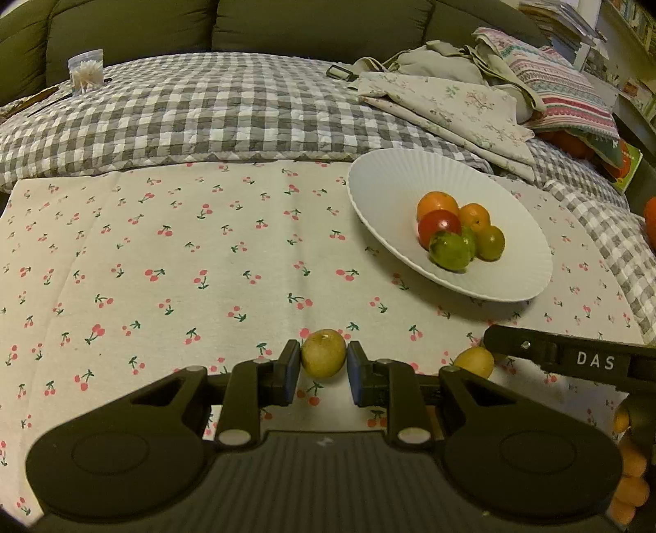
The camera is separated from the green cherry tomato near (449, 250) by 215 mm.
